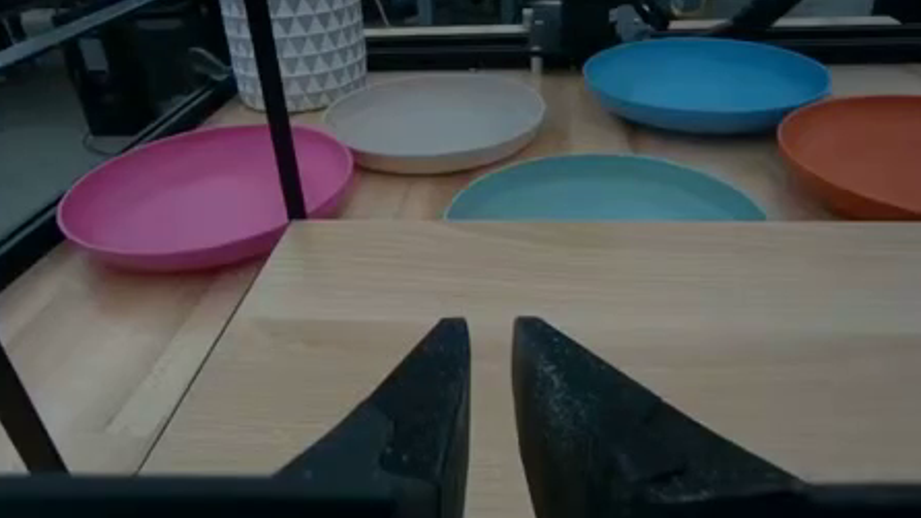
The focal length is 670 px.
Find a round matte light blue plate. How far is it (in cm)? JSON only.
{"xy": [589, 186], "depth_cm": 46.4}
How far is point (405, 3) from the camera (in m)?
3.877
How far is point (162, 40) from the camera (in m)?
2.832
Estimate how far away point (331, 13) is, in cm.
61.0
